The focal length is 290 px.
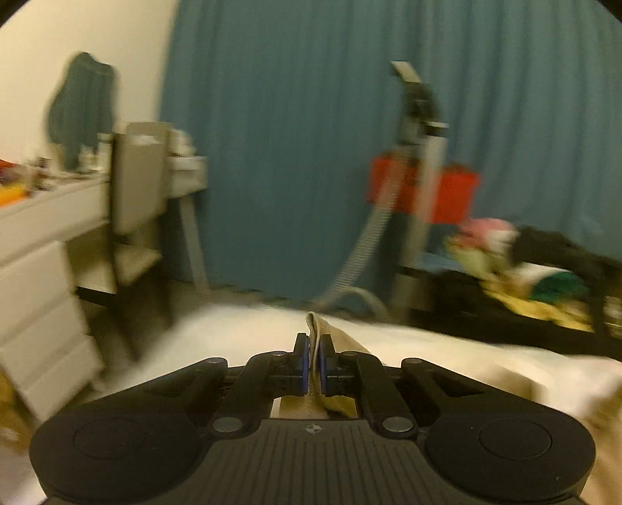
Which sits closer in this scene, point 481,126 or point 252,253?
point 481,126

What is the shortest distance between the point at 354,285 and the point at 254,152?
78.5 centimetres

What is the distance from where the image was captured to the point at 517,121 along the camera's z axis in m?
0.931

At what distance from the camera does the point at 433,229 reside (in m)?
1.163

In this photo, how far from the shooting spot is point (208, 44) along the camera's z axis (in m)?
1.097

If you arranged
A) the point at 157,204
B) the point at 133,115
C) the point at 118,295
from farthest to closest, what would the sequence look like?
the point at 133,115, the point at 157,204, the point at 118,295

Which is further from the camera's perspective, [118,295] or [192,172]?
[192,172]

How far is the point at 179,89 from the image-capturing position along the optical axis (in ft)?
4.026

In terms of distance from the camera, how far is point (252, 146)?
4.170 ft

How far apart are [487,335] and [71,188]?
4.218ft

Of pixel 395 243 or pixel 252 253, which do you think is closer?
pixel 395 243

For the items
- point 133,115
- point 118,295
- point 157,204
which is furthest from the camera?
point 133,115

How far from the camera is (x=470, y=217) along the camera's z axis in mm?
1171

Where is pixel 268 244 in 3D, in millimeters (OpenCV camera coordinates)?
(-228, -121, 1441)

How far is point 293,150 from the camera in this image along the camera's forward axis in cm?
124.0

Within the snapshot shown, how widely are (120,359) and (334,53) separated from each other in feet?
5.128

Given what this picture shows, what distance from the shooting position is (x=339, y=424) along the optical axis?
0.061m

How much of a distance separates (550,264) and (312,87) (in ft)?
3.909

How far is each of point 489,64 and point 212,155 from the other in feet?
4.624

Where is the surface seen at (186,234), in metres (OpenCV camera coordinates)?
(-0.659, -0.181, 1.404)

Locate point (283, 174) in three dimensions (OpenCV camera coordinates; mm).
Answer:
(-137, -435, 1290)

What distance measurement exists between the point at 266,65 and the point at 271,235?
85.3cm

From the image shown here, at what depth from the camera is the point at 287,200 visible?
4.374 feet
